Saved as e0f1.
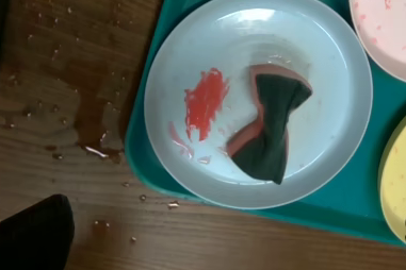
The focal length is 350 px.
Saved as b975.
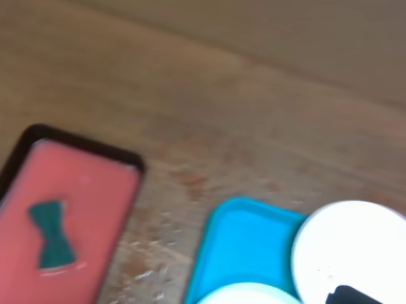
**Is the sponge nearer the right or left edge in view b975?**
Left.

